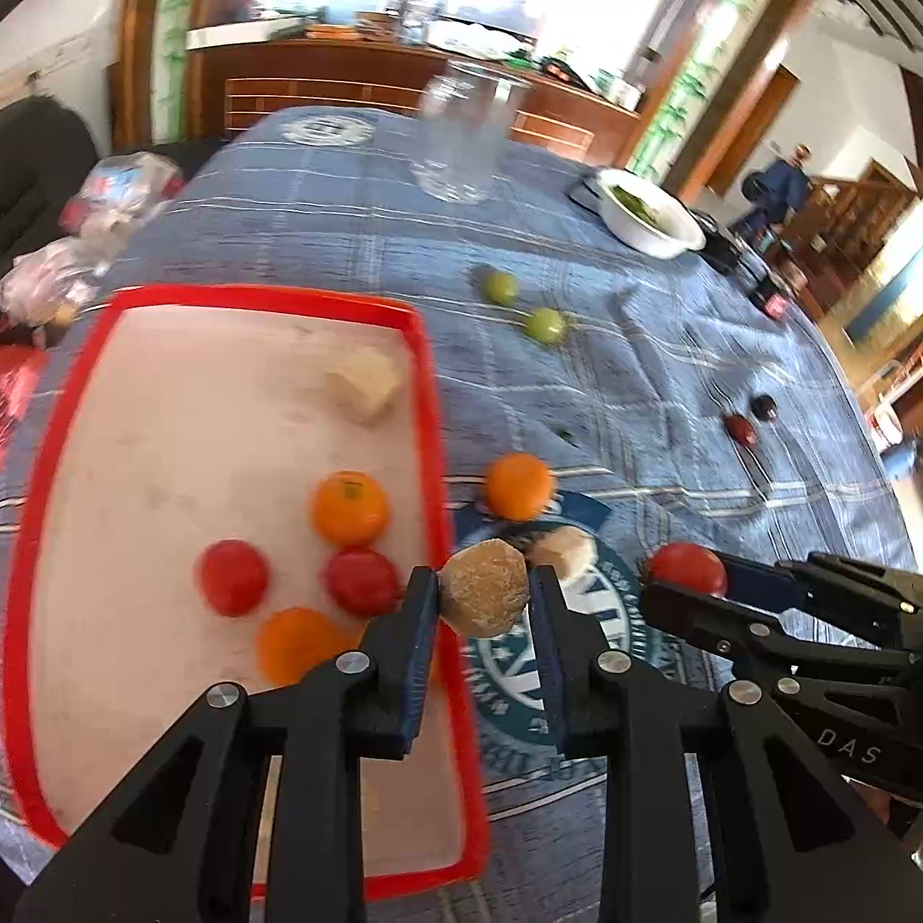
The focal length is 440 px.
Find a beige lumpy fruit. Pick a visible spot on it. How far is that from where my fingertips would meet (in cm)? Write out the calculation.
Where the fingertips would meet: pixel (480, 580), depth ≈ 13.1 cm
Beige lumpy fruit: pixel (481, 578), depth ≈ 11.6 cm
Ahead = object depth - fingertip depth = 11.6 - 13.1 = -1.5 cm
Right of the fingertips ≈ 0.0 cm
Down from the fingertips ≈ -0.4 cm
Distance = √(ahead² + right² + down²) = √((-1.5)² + 0.0² + (-0.4)²) = 1.6 cm
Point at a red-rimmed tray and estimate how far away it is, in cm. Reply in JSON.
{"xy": [193, 427], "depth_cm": 19.5}
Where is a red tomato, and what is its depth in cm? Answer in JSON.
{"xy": [233, 575], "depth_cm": 14.9}
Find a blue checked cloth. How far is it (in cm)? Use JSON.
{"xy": [663, 351], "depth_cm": 34.6}
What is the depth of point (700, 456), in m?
0.300
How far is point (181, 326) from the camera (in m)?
0.214
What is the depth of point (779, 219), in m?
2.314
